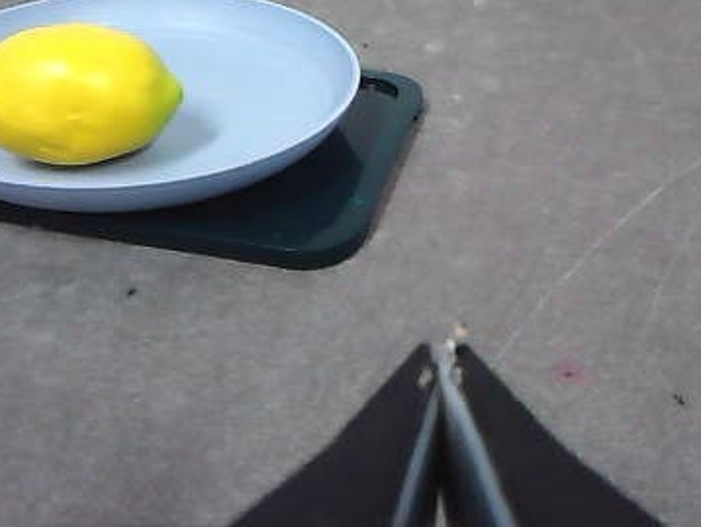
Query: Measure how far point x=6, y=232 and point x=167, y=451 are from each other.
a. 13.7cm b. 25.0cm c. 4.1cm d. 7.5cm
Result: a
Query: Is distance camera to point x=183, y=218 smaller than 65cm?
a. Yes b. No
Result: a
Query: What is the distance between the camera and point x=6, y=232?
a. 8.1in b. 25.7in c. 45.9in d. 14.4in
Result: d
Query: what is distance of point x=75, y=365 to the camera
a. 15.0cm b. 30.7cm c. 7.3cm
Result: b
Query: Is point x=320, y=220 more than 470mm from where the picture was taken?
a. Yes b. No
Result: b
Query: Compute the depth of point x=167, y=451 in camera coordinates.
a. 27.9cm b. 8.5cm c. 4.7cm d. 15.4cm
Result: a
